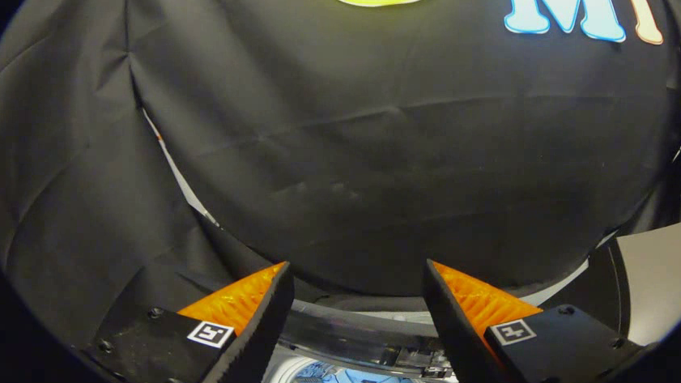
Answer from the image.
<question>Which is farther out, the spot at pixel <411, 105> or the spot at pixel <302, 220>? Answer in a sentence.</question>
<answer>The more distant is the spot at pixel <302, 220>.</answer>
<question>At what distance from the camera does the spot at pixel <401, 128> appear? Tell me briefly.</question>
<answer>Approximately 61.1 cm.</answer>
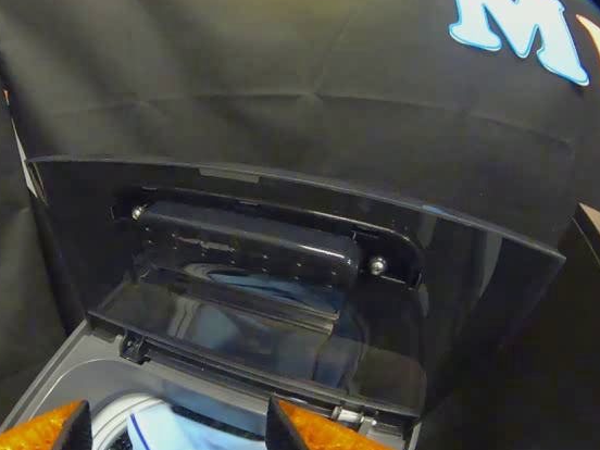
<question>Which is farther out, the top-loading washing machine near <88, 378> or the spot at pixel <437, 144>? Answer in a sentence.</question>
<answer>The more distant is the spot at pixel <437, 144>.</answer>
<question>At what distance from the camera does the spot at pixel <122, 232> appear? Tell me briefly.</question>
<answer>Approximately 24.6 cm.</answer>
